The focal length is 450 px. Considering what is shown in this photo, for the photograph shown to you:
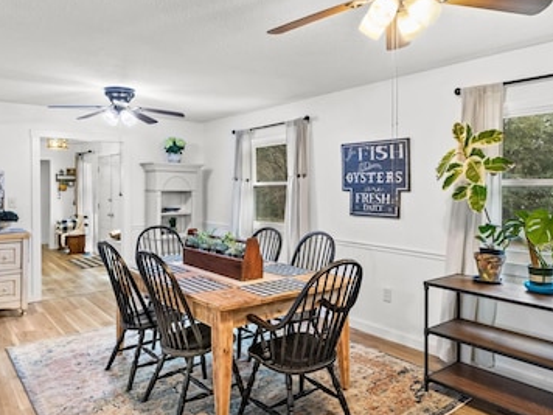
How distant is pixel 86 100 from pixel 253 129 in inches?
76.8

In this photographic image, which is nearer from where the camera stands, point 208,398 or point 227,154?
point 208,398

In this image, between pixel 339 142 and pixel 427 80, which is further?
pixel 339 142

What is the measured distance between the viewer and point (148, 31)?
2.87m

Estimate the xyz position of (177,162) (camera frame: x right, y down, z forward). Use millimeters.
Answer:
(-1386, -647, 6463)

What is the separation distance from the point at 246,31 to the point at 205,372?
7.82 feet

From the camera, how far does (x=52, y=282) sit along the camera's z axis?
662 cm

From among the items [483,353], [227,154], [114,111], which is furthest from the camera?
[227,154]

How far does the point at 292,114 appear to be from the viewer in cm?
516

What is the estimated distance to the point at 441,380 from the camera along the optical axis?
10.1 feet

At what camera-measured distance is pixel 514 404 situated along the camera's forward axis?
2.75 meters

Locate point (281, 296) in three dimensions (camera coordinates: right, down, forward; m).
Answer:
(0.04, 0.53, 2.75)

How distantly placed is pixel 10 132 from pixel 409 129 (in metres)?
4.41

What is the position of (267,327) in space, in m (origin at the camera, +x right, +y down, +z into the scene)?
(-0.04, 0.64, 2.47)

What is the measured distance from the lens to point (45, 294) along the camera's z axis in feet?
19.3

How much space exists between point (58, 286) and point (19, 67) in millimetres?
3534

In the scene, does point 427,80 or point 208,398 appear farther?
point 427,80

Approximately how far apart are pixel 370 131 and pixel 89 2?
267cm

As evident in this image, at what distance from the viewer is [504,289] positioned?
2938mm

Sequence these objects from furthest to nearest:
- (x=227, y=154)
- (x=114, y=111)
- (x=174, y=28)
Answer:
1. (x=227, y=154)
2. (x=114, y=111)
3. (x=174, y=28)

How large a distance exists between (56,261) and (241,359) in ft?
18.8

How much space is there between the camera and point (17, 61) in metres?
3.54

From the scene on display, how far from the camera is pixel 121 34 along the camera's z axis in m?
2.93
